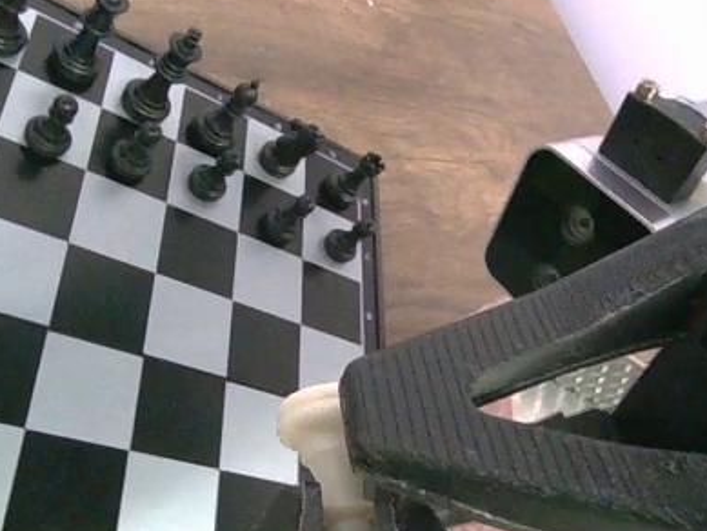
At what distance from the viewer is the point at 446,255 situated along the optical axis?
400 millimetres

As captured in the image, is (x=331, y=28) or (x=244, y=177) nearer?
(x=244, y=177)

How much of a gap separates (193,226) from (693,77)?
58.0cm

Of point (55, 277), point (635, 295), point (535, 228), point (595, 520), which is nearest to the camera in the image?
point (595, 520)

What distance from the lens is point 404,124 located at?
0.434 metres

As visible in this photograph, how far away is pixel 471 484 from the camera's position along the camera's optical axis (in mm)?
80

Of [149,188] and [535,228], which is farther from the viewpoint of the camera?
[149,188]

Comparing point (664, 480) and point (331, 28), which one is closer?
point (664, 480)

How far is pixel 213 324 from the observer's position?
259mm

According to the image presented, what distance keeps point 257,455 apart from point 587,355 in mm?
168

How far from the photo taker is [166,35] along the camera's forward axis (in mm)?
336

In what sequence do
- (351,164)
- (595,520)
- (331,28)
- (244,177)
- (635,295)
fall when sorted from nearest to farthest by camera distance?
(595,520), (635,295), (244,177), (351,164), (331,28)

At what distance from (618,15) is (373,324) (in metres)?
0.556

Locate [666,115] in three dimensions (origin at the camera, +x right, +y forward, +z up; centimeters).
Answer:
(6.6, 15.0, 3.2)

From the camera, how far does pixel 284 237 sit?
0.296 meters

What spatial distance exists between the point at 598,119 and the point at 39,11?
51.0cm

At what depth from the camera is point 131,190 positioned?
26.2 cm

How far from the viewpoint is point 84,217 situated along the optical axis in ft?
0.800

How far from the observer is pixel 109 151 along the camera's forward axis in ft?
0.863

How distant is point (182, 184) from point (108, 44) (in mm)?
67

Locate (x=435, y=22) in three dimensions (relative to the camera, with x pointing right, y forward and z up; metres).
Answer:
(0.060, 0.526, 0.179)

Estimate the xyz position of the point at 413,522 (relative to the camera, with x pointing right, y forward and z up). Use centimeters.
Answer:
(0.7, 7.8, -2.8)

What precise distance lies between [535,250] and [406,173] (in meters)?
0.242
